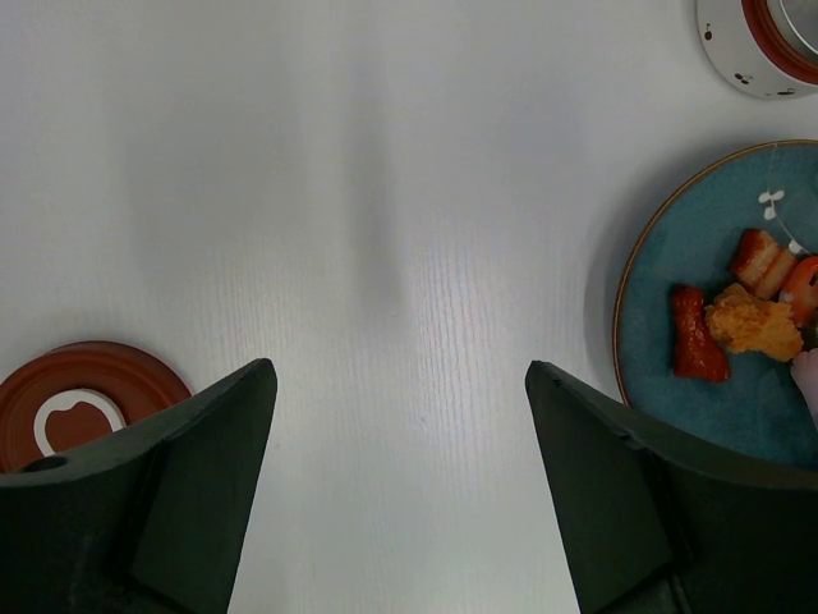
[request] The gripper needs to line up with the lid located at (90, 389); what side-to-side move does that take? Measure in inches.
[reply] left: 7 inches
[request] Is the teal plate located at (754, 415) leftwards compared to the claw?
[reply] no
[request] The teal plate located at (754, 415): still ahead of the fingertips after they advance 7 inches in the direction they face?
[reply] no
